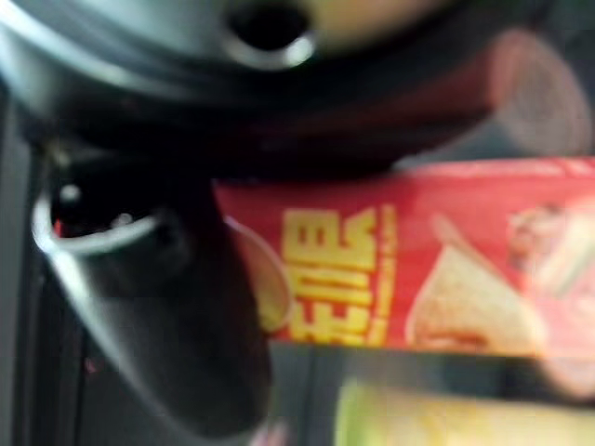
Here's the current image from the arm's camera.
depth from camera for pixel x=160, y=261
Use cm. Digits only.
6.4

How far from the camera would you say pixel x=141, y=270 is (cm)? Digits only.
6.4

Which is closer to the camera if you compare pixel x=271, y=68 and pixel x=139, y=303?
pixel x=271, y=68

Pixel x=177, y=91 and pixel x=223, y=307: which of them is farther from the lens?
pixel x=223, y=307

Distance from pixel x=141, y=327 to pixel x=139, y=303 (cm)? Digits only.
0.9

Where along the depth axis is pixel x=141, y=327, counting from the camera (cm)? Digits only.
7.4

